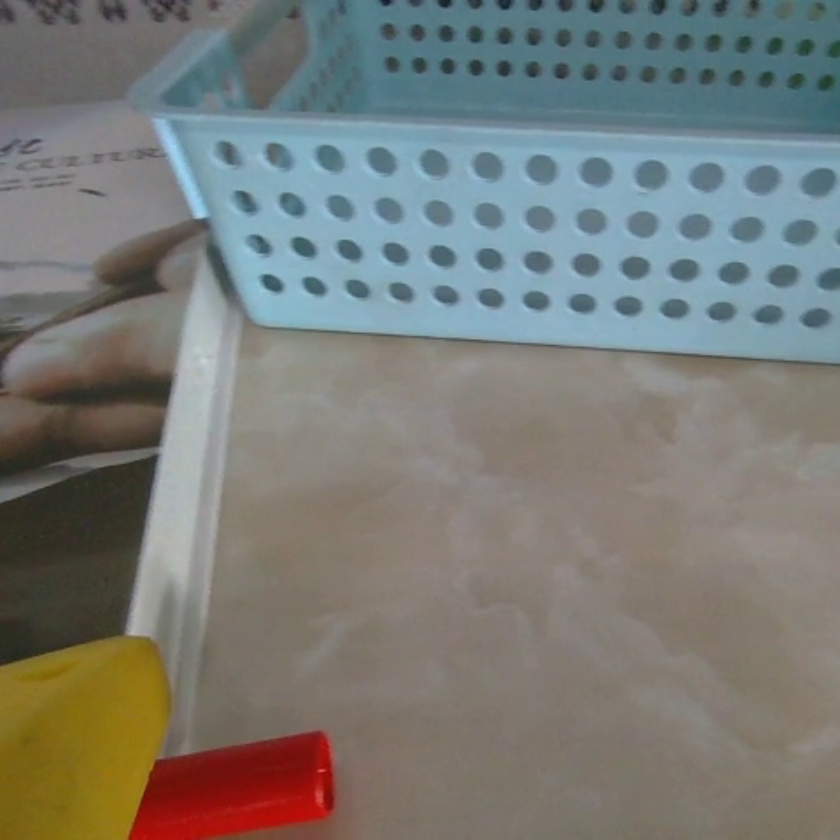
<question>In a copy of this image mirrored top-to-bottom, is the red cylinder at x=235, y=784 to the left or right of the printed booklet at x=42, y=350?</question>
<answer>right</answer>
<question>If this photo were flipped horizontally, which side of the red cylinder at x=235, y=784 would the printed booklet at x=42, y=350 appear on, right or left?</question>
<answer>right</answer>
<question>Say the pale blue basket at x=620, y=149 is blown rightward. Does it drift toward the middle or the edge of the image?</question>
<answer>the edge</answer>
